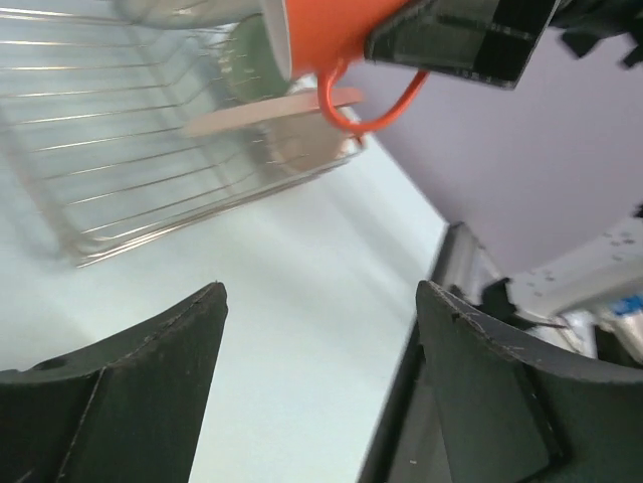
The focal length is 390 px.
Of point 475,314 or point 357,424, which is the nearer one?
point 475,314

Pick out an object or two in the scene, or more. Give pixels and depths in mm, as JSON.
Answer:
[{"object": "rack", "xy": [131, 131], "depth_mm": 455}, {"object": "mug", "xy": [322, 35], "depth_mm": 178}, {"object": "pinkish plate", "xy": [272, 111], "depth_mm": 362}]

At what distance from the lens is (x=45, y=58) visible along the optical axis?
0.423m

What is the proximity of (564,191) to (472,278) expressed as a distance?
0.819ft

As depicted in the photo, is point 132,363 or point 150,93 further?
point 150,93

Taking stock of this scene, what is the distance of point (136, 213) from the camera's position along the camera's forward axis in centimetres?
41.6

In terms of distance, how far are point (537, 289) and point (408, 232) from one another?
0.261 m

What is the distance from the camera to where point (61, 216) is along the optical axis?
14.43 inches

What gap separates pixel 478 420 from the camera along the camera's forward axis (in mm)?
90

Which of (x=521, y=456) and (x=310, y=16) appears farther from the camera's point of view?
(x=310, y=16)

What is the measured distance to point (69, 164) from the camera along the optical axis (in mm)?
392

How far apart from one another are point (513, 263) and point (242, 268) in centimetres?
69.7

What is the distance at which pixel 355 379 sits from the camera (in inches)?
20.21

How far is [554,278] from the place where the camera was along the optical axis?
0.537m

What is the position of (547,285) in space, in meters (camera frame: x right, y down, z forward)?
(0.310, 0.056, 0.544)

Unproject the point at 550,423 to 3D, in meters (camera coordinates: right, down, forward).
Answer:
(0.036, 0.028, 0.061)

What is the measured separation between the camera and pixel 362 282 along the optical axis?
0.606 meters

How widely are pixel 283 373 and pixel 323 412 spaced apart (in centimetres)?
6.8
